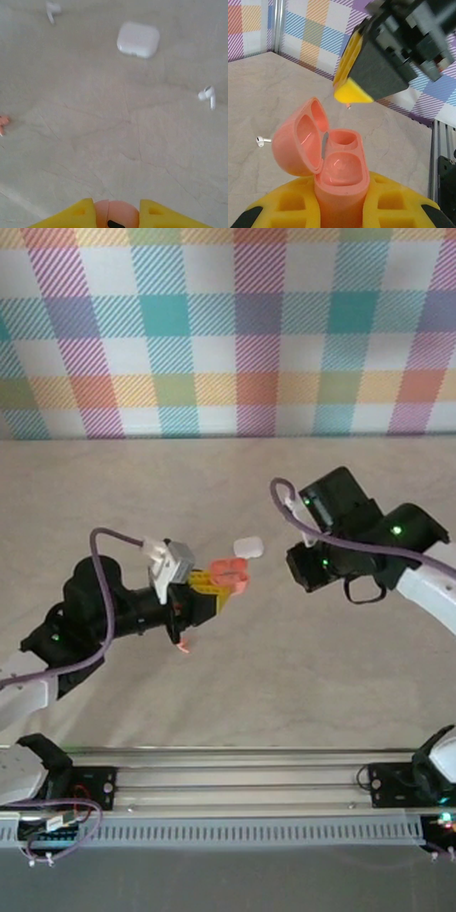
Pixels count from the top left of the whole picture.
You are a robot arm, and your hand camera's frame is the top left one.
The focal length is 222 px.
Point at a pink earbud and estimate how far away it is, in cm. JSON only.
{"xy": [117, 220], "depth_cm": 8.2}
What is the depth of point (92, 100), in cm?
33.3
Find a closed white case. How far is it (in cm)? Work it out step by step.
Pixel: (138, 39)
Endpoints: (118, 35), (158, 45)
Size in pixels = √((158 - 118)² + (45 - 35)²) = 41 px
Real size ≈ 6.0 cm
Distance = focal length · real size / size in pixels = 222 · 6.0 / 41 = 32.5 cm
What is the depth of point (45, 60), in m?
0.344
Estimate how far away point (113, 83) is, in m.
0.333
